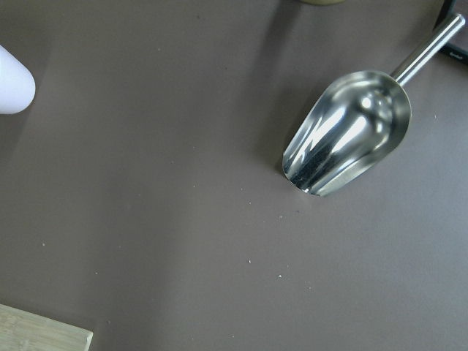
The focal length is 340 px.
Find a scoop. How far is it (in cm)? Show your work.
Pixel: (358, 121)
Opposite edges: (351, 73), (407, 129)
Size in the image = √((407 − 351)² + (129 − 73)²) = 79 px
Physical size ≈ 8.3 cm
Depth = focal length × physical size ÷ size in the image = 340 × 8.3 ÷ 79 = 35.7 cm
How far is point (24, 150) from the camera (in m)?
0.37
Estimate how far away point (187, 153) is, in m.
0.38
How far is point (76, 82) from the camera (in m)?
0.37
